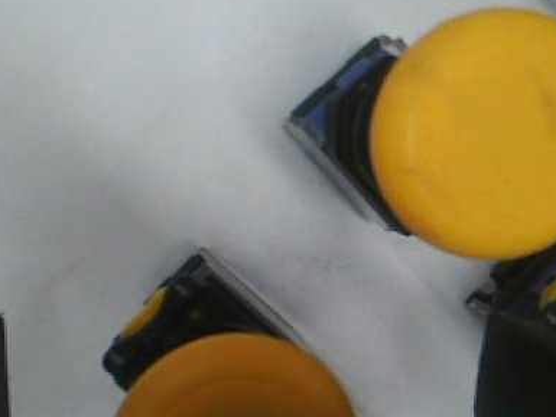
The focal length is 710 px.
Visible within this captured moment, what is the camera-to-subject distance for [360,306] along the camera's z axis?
0.185 m

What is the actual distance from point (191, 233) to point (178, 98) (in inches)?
1.31

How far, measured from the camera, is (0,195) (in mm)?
168

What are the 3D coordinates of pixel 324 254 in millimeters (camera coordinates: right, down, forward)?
(12, 12, 182)

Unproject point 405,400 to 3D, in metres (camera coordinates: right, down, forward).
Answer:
(0.033, 0.050, 0.189)

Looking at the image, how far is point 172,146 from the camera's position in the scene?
0.569 feet

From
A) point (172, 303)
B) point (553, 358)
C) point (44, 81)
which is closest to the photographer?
point (553, 358)

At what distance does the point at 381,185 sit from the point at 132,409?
50mm

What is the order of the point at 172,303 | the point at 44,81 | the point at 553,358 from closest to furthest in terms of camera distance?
the point at 553,358 < the point at 172,303 < the point at 44,81

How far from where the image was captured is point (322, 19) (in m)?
0.176

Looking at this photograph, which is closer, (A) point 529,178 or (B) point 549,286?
(A) point 529,178

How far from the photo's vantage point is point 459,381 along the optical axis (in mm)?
191

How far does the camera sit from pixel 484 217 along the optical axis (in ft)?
0.353

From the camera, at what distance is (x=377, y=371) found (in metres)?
0.187

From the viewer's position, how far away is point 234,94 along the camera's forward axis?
0.573 ft

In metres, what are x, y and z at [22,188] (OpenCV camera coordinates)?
(-0.062, -0.005, 0.169)

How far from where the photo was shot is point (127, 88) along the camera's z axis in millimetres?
170

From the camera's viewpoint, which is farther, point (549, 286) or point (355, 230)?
point (355, 230)

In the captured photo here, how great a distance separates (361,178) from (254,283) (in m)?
0.045

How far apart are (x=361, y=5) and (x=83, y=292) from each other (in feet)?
0.326

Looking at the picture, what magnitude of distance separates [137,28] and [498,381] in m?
0.115

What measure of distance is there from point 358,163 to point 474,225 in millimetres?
44

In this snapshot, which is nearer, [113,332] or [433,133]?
[433,133]
